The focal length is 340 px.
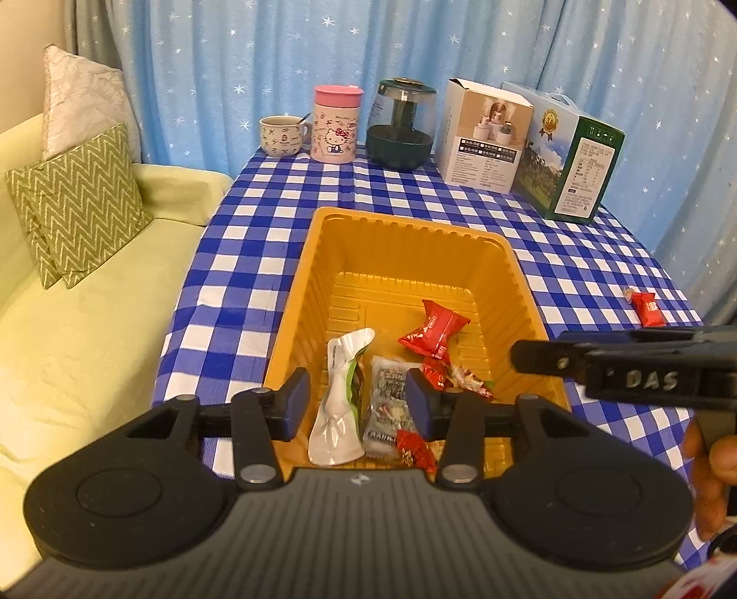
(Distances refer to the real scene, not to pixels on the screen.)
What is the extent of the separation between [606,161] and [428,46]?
1.706 feet

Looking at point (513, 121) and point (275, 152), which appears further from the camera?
point (275, 152)

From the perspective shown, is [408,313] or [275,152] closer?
[408,313]

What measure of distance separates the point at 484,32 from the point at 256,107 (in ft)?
2.147

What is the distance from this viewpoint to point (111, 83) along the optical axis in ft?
2.529

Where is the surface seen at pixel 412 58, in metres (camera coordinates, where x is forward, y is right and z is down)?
(0.711, 0.132, -0.582)

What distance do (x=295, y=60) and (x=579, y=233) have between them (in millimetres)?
802

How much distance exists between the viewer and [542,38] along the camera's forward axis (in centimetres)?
57.6

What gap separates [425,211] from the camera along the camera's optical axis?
503mm

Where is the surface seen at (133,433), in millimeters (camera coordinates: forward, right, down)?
(68, -58, 36)

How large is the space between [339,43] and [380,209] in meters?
0.557

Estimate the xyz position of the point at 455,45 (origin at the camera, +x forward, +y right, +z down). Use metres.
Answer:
(0.687, 0.246, -0.626)

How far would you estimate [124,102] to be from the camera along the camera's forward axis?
837 millimetres

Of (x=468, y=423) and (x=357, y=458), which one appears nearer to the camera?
(x=468, y=423)

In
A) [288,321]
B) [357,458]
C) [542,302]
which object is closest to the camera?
[357,458]

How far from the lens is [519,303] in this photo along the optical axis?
296 millimetres

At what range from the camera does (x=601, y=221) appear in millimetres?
593

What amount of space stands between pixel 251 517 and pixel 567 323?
42.0 cm

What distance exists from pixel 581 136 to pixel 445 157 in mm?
259

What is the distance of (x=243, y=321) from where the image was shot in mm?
318

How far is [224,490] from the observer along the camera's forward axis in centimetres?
5.3

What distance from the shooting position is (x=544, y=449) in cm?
6.2

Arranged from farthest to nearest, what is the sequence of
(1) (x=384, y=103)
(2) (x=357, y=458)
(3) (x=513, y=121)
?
(1) (x=384, y=103)
(3) (x=513, y=121)
(2) (x=357, y=458)
